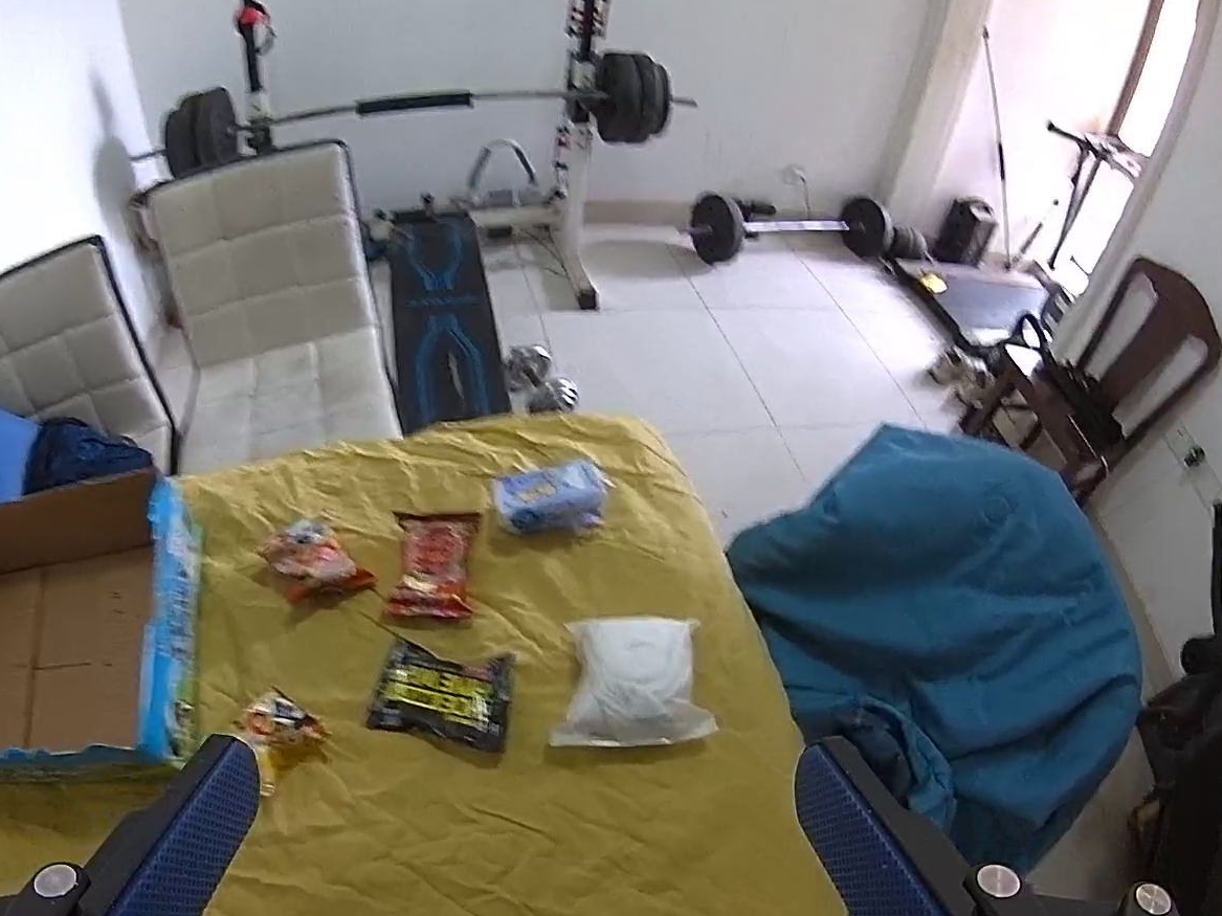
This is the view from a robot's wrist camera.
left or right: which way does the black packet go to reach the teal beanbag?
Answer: right
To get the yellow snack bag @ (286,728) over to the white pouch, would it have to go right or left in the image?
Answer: right
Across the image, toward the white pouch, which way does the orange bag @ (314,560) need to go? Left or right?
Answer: right
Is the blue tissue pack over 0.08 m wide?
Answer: nope
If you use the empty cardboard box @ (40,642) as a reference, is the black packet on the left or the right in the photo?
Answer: right
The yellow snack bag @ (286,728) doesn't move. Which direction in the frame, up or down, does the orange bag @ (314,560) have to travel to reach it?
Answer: down
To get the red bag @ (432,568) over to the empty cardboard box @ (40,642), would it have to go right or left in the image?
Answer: left
